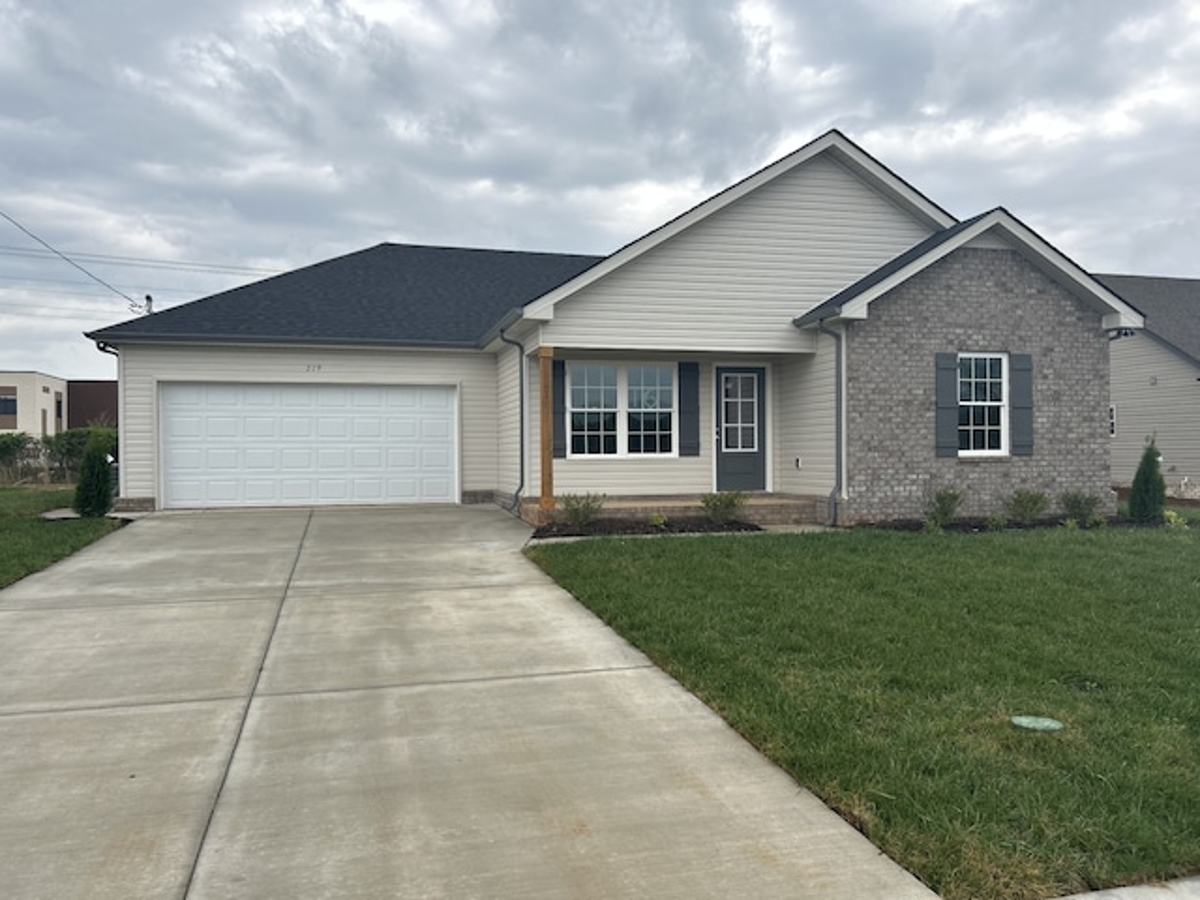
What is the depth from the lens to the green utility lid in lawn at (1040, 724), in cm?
436.7
